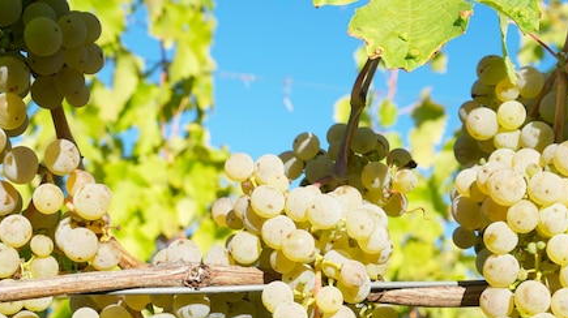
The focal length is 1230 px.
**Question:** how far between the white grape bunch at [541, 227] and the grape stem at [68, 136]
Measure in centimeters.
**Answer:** Roughly 19.7 centimeters

